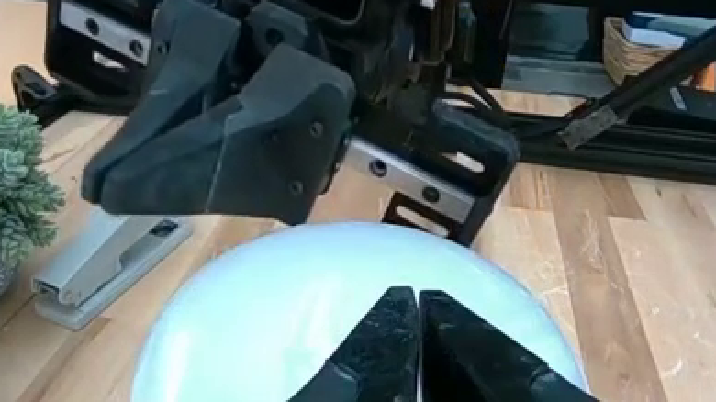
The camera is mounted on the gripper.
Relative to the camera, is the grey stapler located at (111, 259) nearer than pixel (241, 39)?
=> No.
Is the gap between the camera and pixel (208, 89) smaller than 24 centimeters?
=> Yes.
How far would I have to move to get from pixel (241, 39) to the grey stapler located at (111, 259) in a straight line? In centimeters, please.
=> 23.2 centimeters.
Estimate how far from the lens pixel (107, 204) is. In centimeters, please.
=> 14.7 centimeters.
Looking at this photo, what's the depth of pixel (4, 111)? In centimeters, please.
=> 31.6 centimeters.
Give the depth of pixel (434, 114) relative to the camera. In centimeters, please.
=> 20.6 centimeters.
